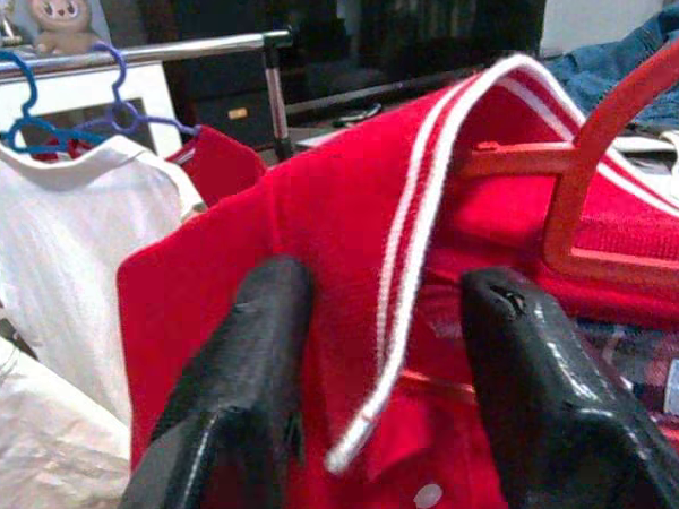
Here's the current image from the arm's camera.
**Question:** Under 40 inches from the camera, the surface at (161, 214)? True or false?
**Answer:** true

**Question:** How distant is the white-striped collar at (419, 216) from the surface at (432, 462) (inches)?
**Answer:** about 3.1 inches

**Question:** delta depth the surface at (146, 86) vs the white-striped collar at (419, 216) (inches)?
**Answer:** about 35.4 inches

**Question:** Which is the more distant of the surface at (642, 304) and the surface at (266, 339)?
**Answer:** the surface at (642, 304)

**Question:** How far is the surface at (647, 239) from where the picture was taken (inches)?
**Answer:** about 3.8 inches

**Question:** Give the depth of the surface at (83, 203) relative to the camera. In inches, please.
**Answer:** about 22.4 inches

